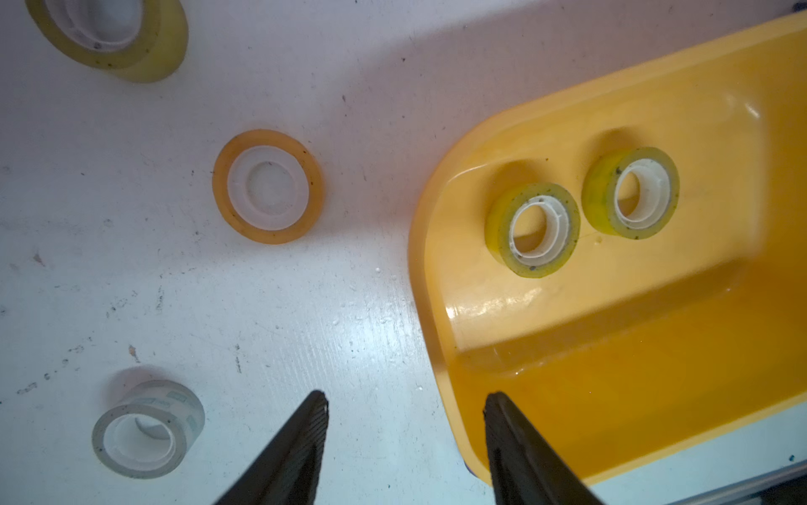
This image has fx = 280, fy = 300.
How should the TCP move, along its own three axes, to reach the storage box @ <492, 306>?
right by 0.057 metres; down by 0.024 metres; forward by 0.084 metres
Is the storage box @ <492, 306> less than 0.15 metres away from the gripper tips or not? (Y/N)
Y
